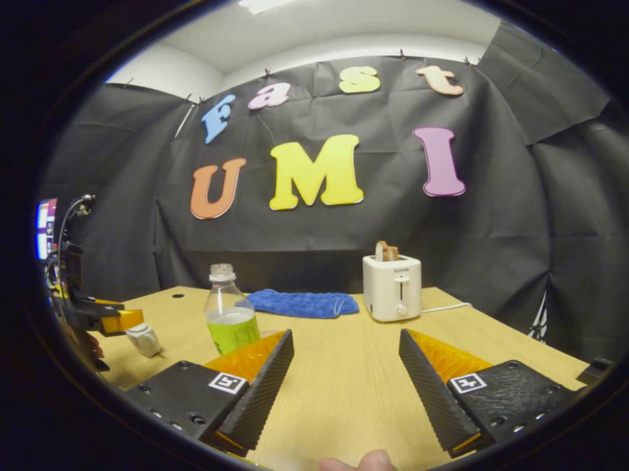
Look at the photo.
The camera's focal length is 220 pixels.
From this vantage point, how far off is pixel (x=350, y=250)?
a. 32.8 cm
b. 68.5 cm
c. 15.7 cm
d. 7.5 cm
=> b.
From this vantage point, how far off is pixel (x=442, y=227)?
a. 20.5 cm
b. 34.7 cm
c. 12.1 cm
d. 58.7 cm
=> d.
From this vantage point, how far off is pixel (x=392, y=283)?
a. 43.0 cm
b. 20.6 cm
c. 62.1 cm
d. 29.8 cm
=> a.
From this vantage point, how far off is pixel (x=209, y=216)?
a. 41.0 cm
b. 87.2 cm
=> b.
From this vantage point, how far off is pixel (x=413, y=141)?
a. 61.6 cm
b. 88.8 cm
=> a.
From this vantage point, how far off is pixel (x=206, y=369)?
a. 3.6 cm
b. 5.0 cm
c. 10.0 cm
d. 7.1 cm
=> d.
